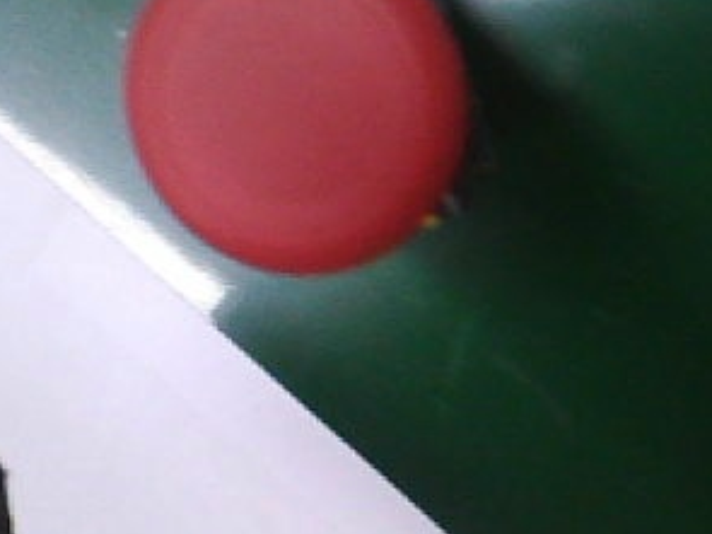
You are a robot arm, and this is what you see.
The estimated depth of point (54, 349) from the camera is 0.297 meters.
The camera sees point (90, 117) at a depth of 0.209 meters.
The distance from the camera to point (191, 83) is 0.137 meters.
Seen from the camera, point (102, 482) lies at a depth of 0.301 meters.
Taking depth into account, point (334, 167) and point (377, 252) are 0.012 meters apart.
